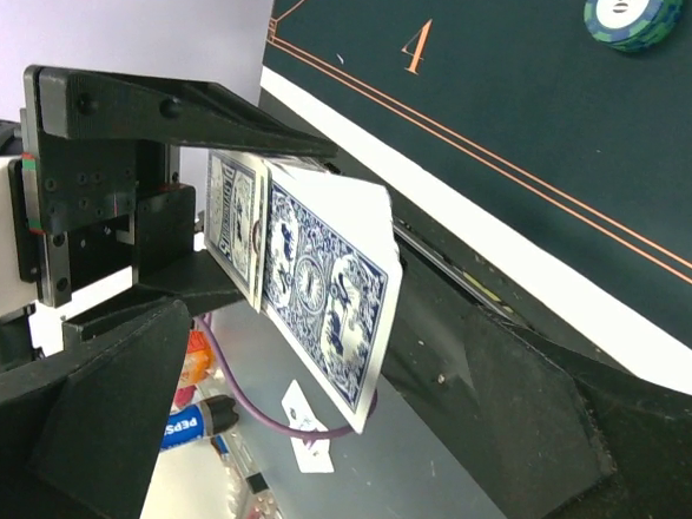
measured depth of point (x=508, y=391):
11 cm.
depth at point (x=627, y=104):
28 cm.
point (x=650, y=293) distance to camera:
28 cm.
